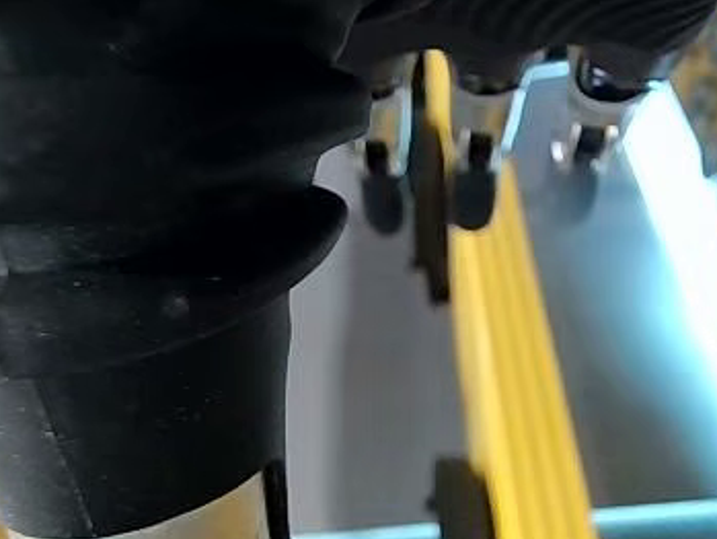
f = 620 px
1. What's the camera depth reading for the spot at pixel (477, 169)? (Unit: cm)
18.6 cm
2. What's the straight distance from the spot at pixel (85, 367) over to the spot at pixel (477, 169)? (Unit: cm)
14.5 cm
3. how far apart the spot at pixel (237, 529) and the spot at pixel (190, 422)
(Unit: cm)
2.1 cm
4. Camera-to-spot at pixel (204, 391) range? (Unit: cm)
7.0 cm
5. Distance between the spot at pixel (204, 391) and the spot at pixel (118, 437) please
(Unit: cm)
1.0 cm
6. What's the camera depth reading for the spot at pixel (118, 437)? (Unit: cm)
6.8 cm
7. how far away is the spot at pixel (79, 410) from the camera in this shot
(Unit: cm)
6.6 cm
8. Checking: how far is the spot at pixel (190, 422) from my camera right now? (Unit: cm)
7.1 cm
